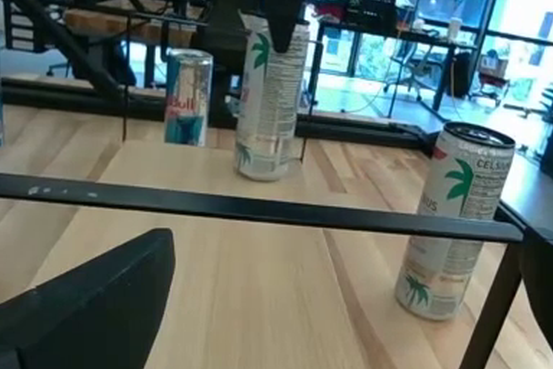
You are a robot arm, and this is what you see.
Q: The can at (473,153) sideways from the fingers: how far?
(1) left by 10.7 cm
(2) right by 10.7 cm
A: (2)
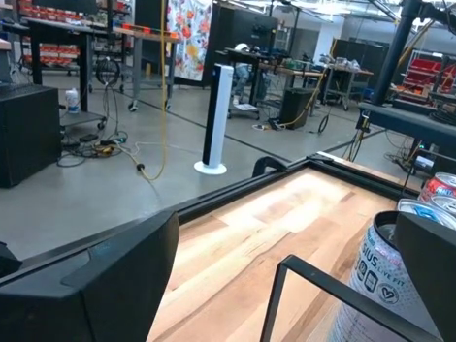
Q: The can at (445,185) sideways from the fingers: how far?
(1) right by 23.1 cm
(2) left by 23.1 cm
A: (1)
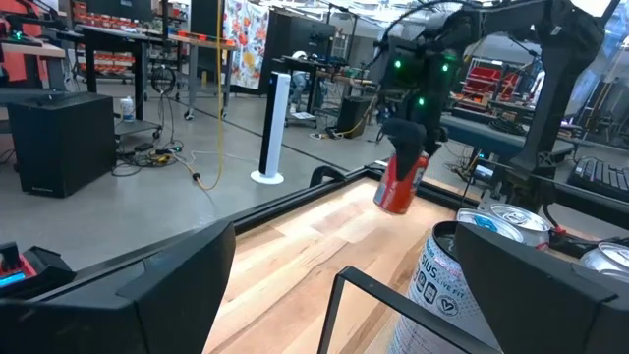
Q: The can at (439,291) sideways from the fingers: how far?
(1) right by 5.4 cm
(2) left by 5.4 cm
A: (1)
